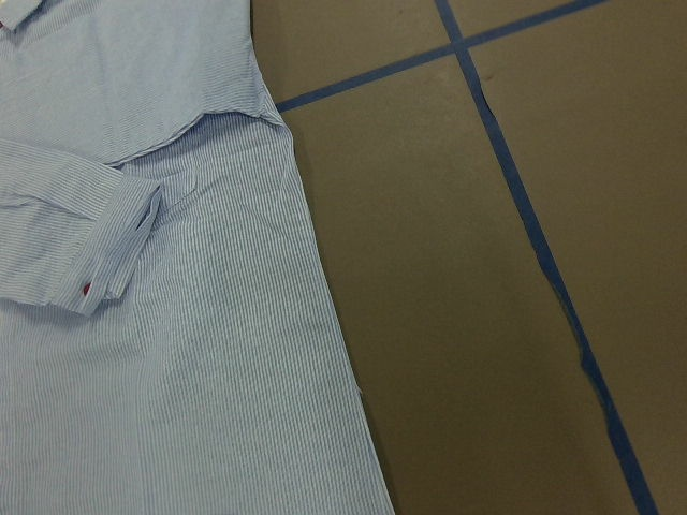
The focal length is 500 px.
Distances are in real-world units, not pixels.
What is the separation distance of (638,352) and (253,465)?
9.79 inches

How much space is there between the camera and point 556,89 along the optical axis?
36.1 cm

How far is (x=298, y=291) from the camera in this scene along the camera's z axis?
1.155 feet

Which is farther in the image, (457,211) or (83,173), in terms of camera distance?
(83,173)

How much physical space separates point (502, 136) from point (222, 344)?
0.250 meters

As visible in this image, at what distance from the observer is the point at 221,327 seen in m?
0.356

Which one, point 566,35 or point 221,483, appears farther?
point 566,35

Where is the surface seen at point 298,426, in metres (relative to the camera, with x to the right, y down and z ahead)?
(-0.030, 0.111, 0.323)

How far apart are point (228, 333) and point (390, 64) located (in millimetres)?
244

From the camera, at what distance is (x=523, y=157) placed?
13.79 inches

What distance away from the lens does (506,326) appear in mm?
318

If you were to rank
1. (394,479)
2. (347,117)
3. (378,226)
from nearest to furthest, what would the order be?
(394,479) < (378,226) < (347,117)

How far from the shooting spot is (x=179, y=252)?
1.237 feet

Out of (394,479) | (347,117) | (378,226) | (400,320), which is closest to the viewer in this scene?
(394,479)

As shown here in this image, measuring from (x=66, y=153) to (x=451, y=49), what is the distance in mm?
334

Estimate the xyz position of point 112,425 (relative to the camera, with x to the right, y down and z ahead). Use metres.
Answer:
(-0.164, 0.119, 0.349)

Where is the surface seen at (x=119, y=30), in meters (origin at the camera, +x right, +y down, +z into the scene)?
(-0.215, -0.215, 0.473)

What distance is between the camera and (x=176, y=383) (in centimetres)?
34.7

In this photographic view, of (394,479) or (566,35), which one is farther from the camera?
(566,35)

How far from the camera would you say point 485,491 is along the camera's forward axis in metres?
0.292

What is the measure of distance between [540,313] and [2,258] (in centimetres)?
41.6

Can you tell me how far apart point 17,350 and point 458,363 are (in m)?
0.331

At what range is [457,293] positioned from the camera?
1.084 ft
